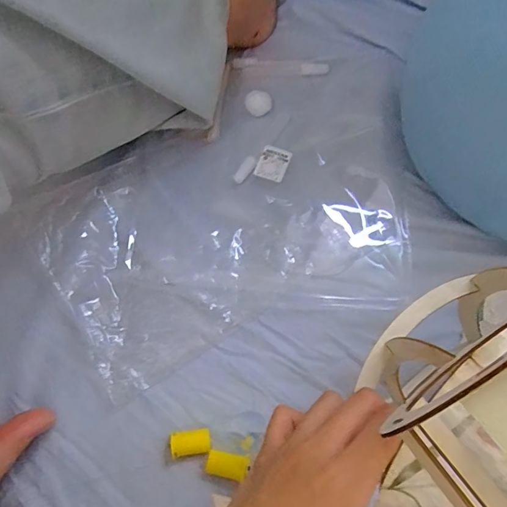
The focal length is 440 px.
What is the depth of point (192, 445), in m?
0.342
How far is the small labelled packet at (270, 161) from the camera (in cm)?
45.1
